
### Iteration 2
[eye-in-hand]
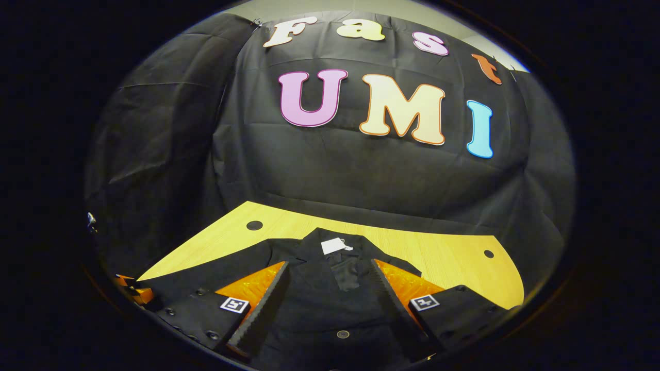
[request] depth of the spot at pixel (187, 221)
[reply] 65.0 centimeters
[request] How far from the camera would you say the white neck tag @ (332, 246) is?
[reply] 44.0 centimeters

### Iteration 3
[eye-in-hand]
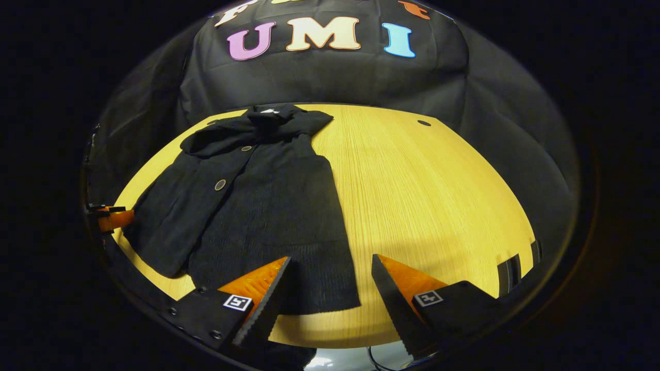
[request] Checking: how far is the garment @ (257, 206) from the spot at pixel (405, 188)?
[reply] 21.2 centimeters
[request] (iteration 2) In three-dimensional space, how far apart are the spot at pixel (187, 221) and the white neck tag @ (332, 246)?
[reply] 76.1 centimeters
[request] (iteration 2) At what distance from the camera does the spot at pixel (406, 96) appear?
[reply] 48.8 centimeters
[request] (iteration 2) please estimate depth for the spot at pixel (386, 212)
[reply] 72.7 centimeters
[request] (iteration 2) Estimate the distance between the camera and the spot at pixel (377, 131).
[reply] 58.3 centimeters
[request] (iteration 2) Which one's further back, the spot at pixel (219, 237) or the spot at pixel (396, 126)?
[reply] the spot at pixel (396, 126)
